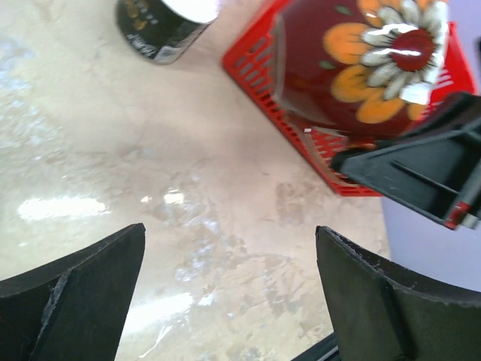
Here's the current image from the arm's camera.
Compared with the jaws, the dark can at (158, 28) is off to the left.
The gripper's remaining advance to be level with the dark can at (158, 28) is 29 cm.
